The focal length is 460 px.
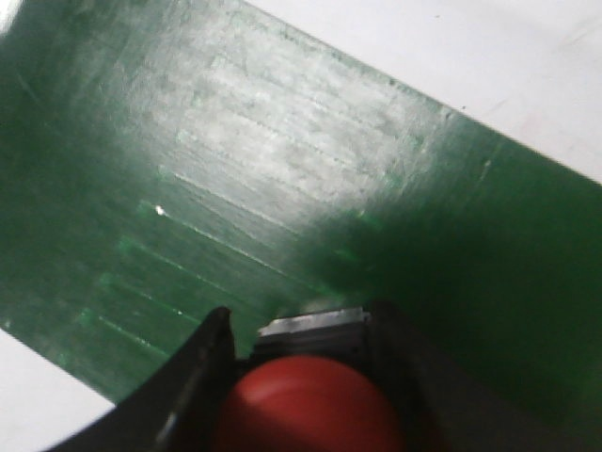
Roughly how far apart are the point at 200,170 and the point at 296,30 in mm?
59

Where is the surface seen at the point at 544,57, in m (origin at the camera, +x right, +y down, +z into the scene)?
(0.117, -0.074, 0.222)

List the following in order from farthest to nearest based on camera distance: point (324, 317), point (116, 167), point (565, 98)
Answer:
point (565, 98) → point (116, 167) → point (324, 317)

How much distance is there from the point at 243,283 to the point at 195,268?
0.72 inches

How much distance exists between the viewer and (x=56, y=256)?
17.3 cm

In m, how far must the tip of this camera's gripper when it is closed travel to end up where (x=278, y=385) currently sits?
0.03

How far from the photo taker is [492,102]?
0.735ft

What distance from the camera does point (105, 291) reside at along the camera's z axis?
0.17 metres

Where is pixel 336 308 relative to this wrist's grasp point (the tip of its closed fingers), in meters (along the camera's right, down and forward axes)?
(0.010, 0.000, 0.043)

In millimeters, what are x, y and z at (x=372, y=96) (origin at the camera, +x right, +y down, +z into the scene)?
(26, -40, 158)

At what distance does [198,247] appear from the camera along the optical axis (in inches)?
6.52

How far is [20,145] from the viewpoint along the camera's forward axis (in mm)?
176

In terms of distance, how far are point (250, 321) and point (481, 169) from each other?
0.09 meters

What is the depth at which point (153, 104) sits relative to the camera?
0.554 feet

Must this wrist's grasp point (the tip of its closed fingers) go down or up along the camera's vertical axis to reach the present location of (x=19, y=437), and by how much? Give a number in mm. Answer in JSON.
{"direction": "down", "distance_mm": 88}

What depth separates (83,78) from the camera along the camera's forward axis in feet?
0.57

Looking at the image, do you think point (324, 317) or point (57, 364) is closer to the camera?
point (324, 317)

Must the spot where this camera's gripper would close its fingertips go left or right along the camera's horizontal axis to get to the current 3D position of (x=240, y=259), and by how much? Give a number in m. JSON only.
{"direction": "left", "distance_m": 0.023}

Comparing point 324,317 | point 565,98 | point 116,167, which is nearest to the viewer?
point 324,317

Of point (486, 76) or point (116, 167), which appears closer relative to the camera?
point (116, 167)

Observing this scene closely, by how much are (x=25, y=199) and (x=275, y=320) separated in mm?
104

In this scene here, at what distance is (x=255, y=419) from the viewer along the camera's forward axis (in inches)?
3.25

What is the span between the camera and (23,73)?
177 millimetres

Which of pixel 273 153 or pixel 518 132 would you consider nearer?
pixel 273 153

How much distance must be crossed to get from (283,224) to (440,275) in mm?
56

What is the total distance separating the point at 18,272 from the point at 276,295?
98 millimetres

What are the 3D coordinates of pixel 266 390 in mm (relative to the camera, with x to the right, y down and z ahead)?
(-6, 32, 85)
